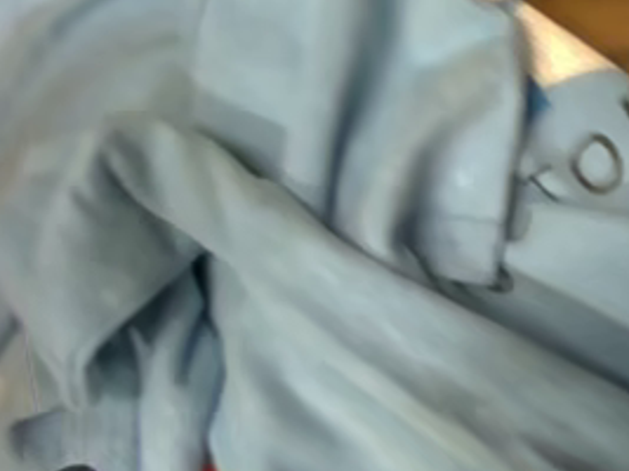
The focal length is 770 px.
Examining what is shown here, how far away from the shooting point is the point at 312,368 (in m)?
0.198

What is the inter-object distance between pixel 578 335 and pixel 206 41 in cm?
13.1

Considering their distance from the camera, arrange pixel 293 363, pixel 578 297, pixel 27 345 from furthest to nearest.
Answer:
pixel 27 345
pixel 293 363
pixel 578 297

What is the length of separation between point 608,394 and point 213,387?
4.15 inches

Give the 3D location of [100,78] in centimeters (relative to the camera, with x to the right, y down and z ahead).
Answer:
(-7.4, -5.6, 29.3)

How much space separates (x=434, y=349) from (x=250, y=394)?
54 millimetres

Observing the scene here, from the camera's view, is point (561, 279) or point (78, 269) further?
point (78, 269)

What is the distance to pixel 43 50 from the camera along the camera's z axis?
31.3 centimetres

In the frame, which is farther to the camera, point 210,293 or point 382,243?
point 210,293

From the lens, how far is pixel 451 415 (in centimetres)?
17.1

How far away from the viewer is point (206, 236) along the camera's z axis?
0.201 meters

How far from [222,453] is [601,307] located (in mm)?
105

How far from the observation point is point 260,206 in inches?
7.67

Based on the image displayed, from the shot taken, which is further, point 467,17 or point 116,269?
point 116,269

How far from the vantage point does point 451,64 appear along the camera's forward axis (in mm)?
190

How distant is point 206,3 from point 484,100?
90mm

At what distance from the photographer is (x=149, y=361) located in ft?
0.707

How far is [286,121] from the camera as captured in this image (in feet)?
0.686

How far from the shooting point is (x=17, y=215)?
0.227 meters

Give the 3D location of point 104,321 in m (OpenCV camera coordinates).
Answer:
(-0.051, 0.022, 0.206)

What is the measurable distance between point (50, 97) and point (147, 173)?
116 millimetres

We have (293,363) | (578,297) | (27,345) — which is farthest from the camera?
(27,345)

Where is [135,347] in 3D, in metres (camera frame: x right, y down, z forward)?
(-0.046, 0.030, 0.218)
